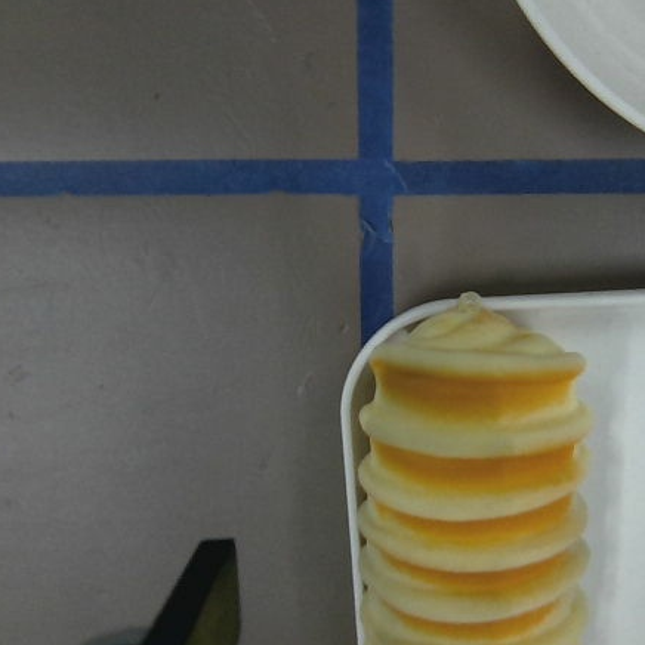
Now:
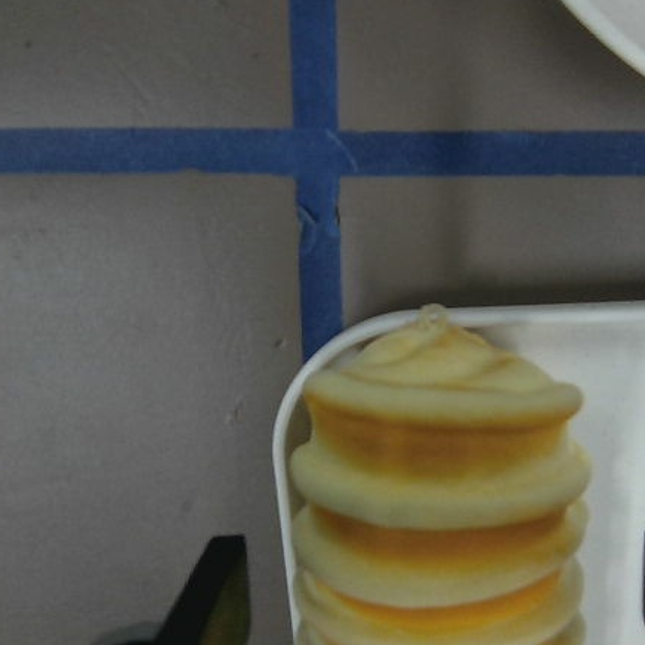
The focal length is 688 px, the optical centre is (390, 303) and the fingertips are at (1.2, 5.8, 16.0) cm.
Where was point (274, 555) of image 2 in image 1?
[335, 506]
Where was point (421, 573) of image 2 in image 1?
[466, 493]
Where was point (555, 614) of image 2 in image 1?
[567, 532]
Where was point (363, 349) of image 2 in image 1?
[413, 329]
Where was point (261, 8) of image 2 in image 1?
[336, 69]
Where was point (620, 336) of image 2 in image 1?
[613, 319]
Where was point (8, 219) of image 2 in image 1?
[132, 231]
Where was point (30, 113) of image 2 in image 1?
[154, 148]
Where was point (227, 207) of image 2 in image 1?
[305, 220]
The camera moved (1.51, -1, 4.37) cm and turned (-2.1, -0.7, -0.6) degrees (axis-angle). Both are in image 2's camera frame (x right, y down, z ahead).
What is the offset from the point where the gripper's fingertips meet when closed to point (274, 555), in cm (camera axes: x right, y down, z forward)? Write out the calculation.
Match in image 1: (335, 506)
Lens distortion: small
Without the rotation = (335, 506) rotated by (2.1, 0.7, 0.6) degrees = (342, 478)
Parallax in y = 478 - 555 = -77 px
Pixels from centre = 478 - 303 = 175 px
Depth = (focal length × move down - pixels from centre × move ahead) / parallax = (688 × (-1) - 175 × 4.37) / (-77) = (-688 - 764.75) / (-77) = -1452.75 / (-77) = 18.9 cm
Right of the camera = (x - centre x) × depth / focal length = (274 - 390) × 18.9 / 688 = -3.2 cm
Down from the camera = (y - centre y) × depth / focal length = (555 - 303) × 18.9 / 688 = 6.9 cm
From the fingertips = (right, down, depth) - fingertips = (-3.2, 6.9, 18.9) - (1.2, 5.8, 16.0) = (-4.4, 1.1, 2.9) cm
Between the fingers? no
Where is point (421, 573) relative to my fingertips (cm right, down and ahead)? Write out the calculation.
Match in image 1: (466, 493)
Lens distortion: small
Without the rotation = (466, 493) rotated by (2.1, 0.7, 0.6) degrees = (472, 467)
Parallax in y = 467 - 573 = -106 px
Pixels from centre = 467 - 303 = 164 px
Depth = (focal length × move down - pixels from centre × move ahead) / parallax = (688 × (-1) - 164 × 4.37) / (-106) = (-688 - 716.68) / (-106) = -1404.68 / (-106) = 13.3 cm
Right of the camera = (x - centre x) × depth / focal length = (421 - 390) × 13.3 / 688 = 0.6 cm
Down from the camera = (y - centre y) × depth / focal length = (573 - 303) × 13.3 / 688 = 5.2 cm
From the fingertips = (right, down, depth) - fingertips = (0.6, 5.2, 13.3) - (1.2, 5.8, 16.0) = (-0.6, -0.6, -2.7) cm
Between the fingers? maybe
